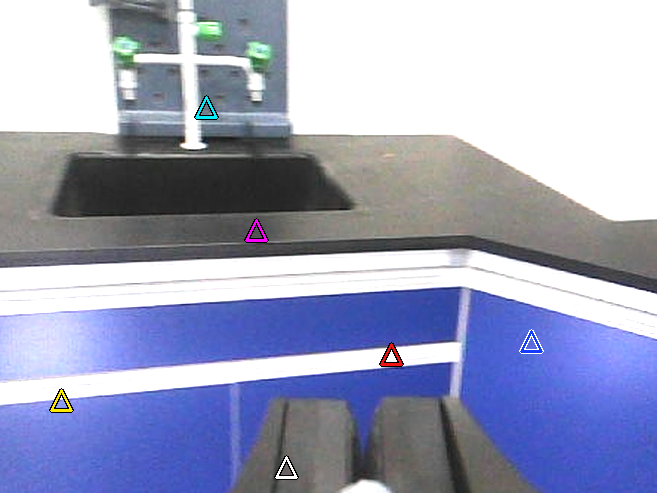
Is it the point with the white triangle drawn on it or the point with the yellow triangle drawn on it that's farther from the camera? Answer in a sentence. It would be the point with the yellow triangle drawn on it.
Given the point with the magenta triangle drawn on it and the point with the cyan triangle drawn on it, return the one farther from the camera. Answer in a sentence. That's the point with the cyan triangle drawn on it.
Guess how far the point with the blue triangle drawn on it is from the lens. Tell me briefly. 1.143 m.
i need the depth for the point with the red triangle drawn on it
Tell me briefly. 1.209 m from the camera.
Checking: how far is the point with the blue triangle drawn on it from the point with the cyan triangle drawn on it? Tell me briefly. Roughly 0.922 m in a straight line.
